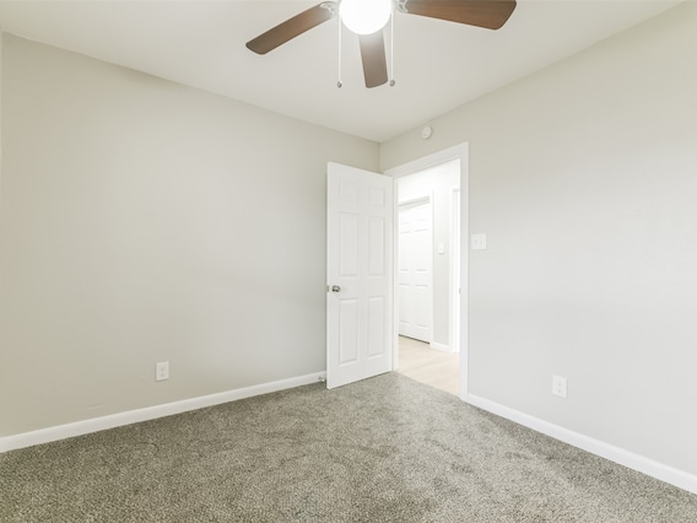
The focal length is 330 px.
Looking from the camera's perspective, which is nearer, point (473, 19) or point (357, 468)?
point (473, 19)

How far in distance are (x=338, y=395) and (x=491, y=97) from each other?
264cm

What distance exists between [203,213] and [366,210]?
1.46 metres

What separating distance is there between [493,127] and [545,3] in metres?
0.89

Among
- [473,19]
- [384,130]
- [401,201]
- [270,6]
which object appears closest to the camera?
[473,19]

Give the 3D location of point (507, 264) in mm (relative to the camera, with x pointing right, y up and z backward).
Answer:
(1146, -22, -2428)

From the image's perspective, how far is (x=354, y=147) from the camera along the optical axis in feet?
11.0

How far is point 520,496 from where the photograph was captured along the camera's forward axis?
1581mm

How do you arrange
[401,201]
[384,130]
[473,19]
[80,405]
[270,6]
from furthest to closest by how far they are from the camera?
[401,201], [384,130], [80,405], [270,6], [473,19]

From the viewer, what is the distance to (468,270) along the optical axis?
2.67 m

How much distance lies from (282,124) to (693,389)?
3.15 metres

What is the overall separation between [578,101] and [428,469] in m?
2.34

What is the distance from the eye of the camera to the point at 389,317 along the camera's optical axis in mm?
3357

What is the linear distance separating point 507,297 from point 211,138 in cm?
253

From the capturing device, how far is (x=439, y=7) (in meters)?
1.31

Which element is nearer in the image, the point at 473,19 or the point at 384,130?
the point at 473,19

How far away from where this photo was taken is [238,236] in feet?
8.56

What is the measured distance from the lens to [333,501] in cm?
149

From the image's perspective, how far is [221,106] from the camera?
2533mm

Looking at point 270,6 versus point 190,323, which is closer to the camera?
point 270,6

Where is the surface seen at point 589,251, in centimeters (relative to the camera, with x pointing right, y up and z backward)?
(144, 6, -203)

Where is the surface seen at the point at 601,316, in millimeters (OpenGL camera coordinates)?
(1471, -318, -1978)

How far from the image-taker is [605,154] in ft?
6.47
